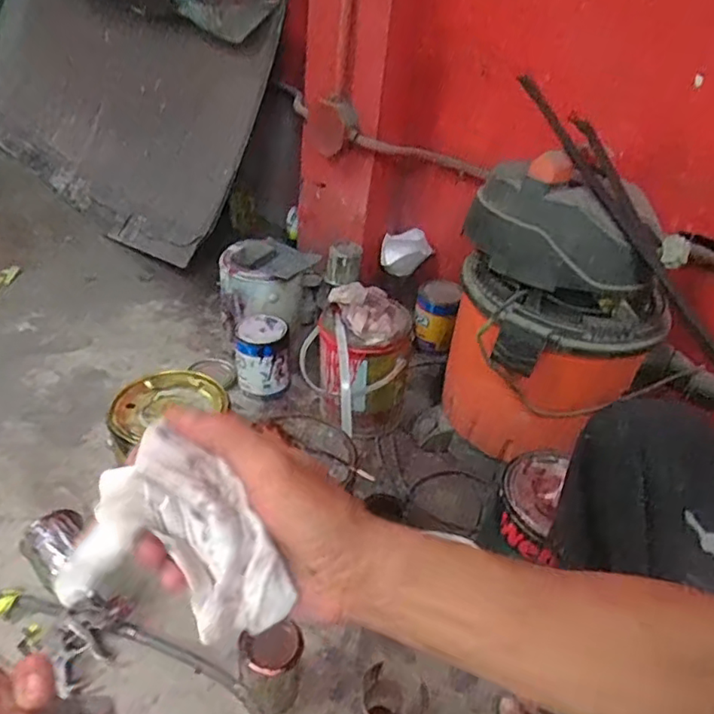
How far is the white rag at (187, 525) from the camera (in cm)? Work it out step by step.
Edge pixels: (94, 508), (296, 597)
True size ≈ 11.1 cm
Apparent size = √((296 − 94)² + (597 − 508)²) = 221 px
Focal length ≈ 600 px
Distance from the camera = focal length × true size ÷ apparent size = 600 × 11.1 ÷ 221 = 30.1 cm
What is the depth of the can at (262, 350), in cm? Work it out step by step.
Edge pixels: (261, 313), (263, 398)
True size ≈ 16.6 cm
Apparent size = √((263 − 261)² + (398 − 313)²) = 85 px
Distance from the camera = focal length × true size ÷ apparent size = 600 × 16.6 ÷ 85 = 117.2 cm
